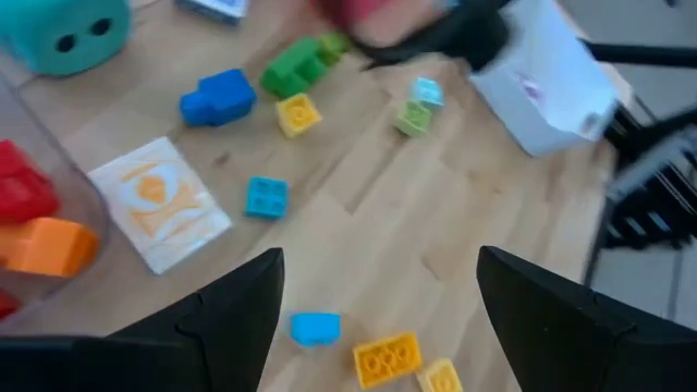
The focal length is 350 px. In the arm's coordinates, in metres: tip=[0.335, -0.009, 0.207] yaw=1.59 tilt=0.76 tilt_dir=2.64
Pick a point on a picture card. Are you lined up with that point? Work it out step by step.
Picture card: at (163, 201)
Going straight down, the gripper lands at: (254, 288)
Offset right in the picture ≈ -0.077 m
Offset up in the picture ≈ 0.062 m
Picture right, in the arm's axes = (cos(yaw), sin(yaw)) = (cos(1.59), sin(1.59)) = (-0.019, 1.000)
Picture up, in the arm's axes = (-sin(yaw), cos(yaw)) = (-1.000, -0.019)
Move = offset right × picture right + offset up × picture up = -0.077 × (-0.019, 1.000) + 0.062 × (-1.000, -0.019) = (-0.061, -0.078) m
New position = tip + move = (0.335, -0.009) + (-0.061, -0.078) = (0.274, -0.087) m
Length of the move = √((-0.061)² + (-0.078)²) = 0.099 m
Lined up (within 0.02 m)? 0.099 ≥ 0.02, so no
